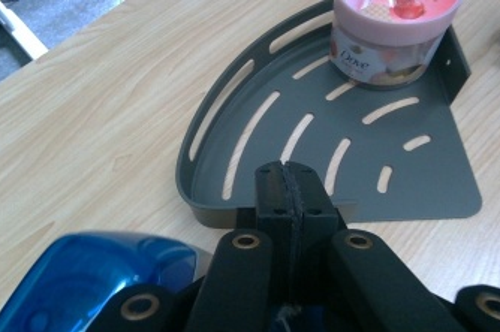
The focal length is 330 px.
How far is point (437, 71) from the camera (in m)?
0.292
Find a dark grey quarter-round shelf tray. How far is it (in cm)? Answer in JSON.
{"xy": [415, 180], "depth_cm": 25.2}
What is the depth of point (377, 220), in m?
0.241
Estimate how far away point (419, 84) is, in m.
0.293
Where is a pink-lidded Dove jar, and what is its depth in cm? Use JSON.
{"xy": [392, 35], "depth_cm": 24.0}
